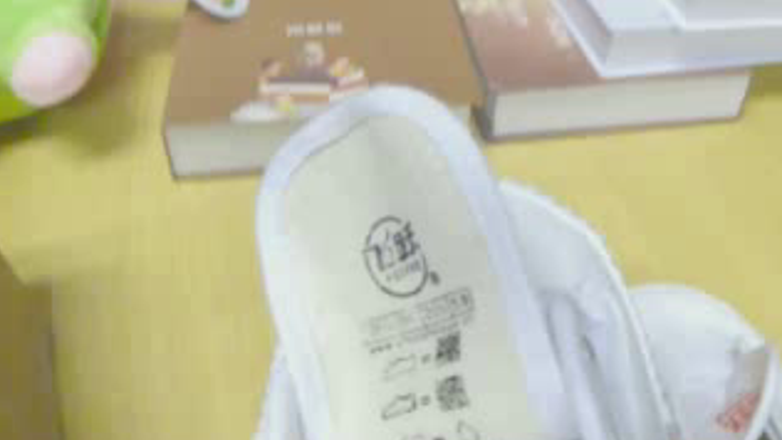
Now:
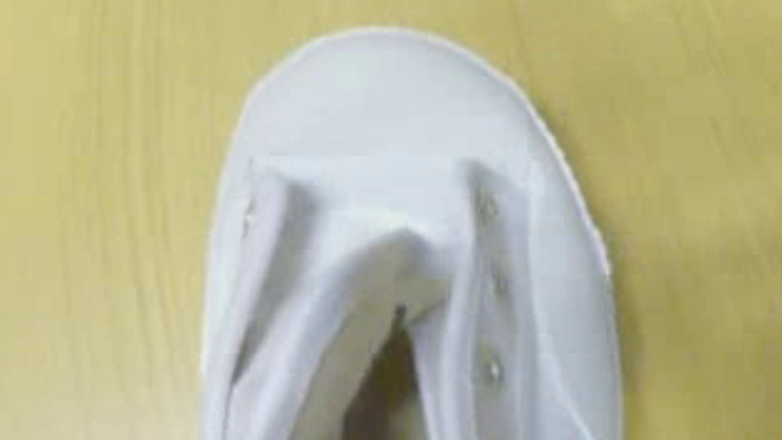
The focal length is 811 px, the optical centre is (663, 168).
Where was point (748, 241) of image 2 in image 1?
out of view
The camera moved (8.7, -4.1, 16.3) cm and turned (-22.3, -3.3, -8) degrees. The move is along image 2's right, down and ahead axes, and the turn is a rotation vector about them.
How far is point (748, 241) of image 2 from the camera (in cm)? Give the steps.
Match in image 1: out of view, so can't triangulate
Depth by eye ≈ 23.2 cm
